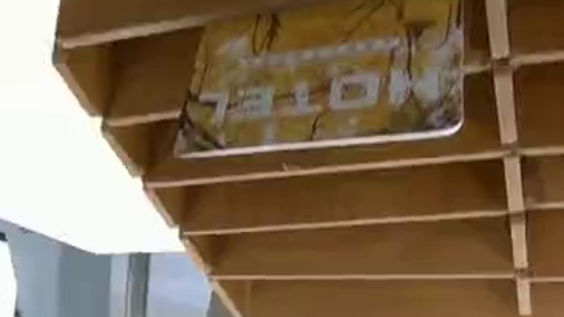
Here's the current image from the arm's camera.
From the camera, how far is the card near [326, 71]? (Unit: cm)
12.4cm
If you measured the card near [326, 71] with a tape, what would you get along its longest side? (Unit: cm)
5.2cm
